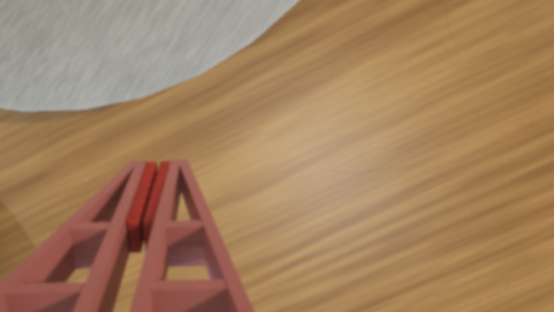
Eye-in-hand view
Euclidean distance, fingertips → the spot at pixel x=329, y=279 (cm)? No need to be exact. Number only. 14
